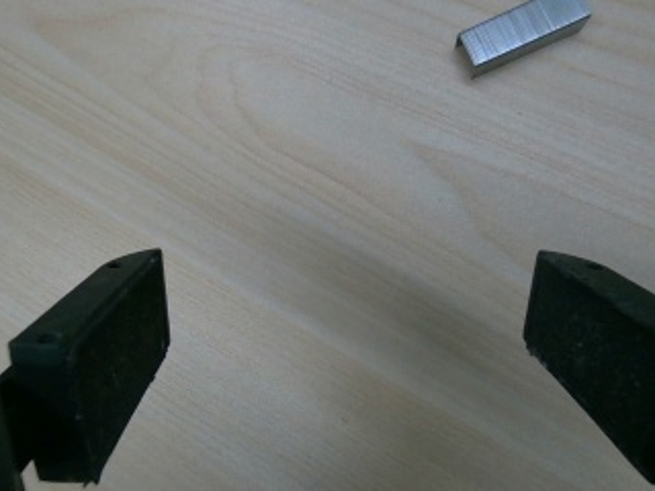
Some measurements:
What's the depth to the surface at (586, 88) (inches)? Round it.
5 in
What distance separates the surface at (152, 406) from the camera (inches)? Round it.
6 in
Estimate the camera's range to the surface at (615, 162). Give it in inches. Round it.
5 in
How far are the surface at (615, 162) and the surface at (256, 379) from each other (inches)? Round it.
5 in
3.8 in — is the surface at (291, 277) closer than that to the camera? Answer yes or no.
No
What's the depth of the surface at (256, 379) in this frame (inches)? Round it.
6 in
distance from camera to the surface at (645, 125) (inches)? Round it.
5 in
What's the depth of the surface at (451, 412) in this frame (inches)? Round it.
5 in
